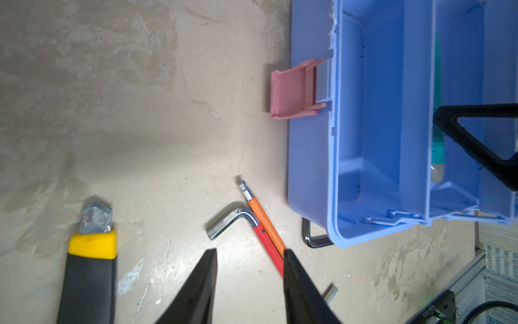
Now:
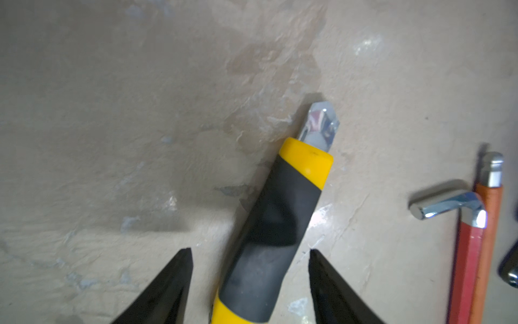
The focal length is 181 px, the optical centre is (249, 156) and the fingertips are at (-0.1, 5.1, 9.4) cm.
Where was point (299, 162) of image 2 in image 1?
[81, 250]
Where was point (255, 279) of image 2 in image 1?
out of view
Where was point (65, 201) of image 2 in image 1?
out of view
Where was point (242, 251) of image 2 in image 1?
out of view
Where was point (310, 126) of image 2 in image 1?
[86, 222]
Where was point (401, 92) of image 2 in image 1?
[157, 172]
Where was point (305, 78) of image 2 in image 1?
[76, 191]
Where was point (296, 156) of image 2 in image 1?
[77, 247]
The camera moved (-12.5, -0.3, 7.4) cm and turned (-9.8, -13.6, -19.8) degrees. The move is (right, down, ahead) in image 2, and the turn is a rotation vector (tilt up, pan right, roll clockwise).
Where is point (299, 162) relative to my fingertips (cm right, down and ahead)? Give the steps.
Match in image 1: (81, 250)
Lens distortion: small
With the camera's turn undone = (81, 250) rotated by (9.8, 13.6, 19.8) degrees = (140, 160)
Disparity in x = 140 - 299 = -159 px
Pixels from centre = 140 - 249 = -109 px
Depth = (focal length * move right - pixels from centre * move ahead) / disparity = (181 * (-12.5) - (-109) * 7.4) / (-159) = (-2262.5 - (-806.6)) / (-159) = -1455.9 / (-159) = 9.2 cm
Right of the camera = (x - centre x) * depth / focal length = (299 - 249) * 9.2 / 181 = 2.5 cm
Down from the camera = (y - centre y) * depth / focal length = (162 - 156) * 9.2 / 181 = 0.3 cm
From the fingertips = (right, down, depth) - fingertips = (2.5, 0.3, 9.2) - (-0.1, 5.1, 9.4) = (2.6, -4.8, -0.2) cm
Would closing now pinch that exact spot? no
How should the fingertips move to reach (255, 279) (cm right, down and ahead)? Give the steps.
Match in image 1: out of view, so can't triangulate
Depth by eye ≈ 10.4 cm
Right of the camera ≈ 0.4 cm
Down from the camera ≈ 6.6 cm
From the fingertips = (right, down, depth) - fingertips = (0.4, 6.6, 10.4) - (-0.1, 5.1, 9.4) = (0.5, 1.5, 1.0) cm
Would closing now pinch that exact spot? maybe
